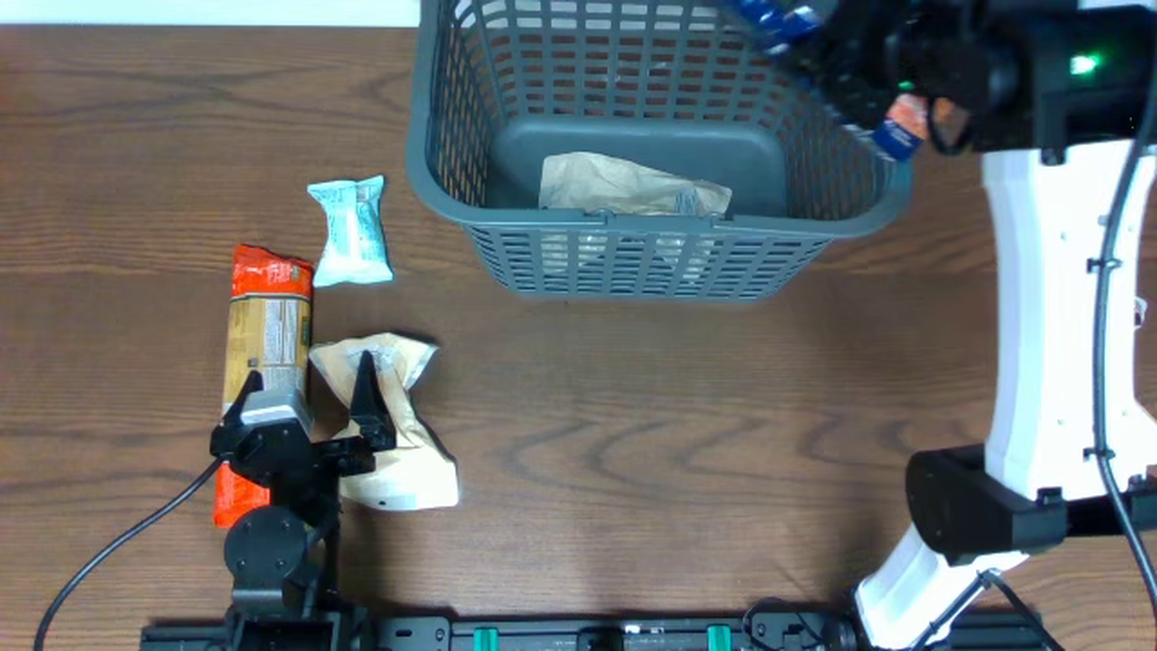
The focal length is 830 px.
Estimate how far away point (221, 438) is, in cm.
68.4
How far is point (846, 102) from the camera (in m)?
0.555
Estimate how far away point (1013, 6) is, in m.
0.428
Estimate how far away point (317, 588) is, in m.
0.642
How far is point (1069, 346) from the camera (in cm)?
41.1
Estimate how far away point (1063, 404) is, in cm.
41.6
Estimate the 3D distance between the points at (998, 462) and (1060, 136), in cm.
17.8
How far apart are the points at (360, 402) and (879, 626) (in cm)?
46.2
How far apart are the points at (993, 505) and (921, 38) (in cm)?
27.0
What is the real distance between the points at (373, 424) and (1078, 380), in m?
0.517
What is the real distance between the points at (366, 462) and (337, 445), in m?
0.039
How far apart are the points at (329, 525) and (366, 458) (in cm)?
6.4
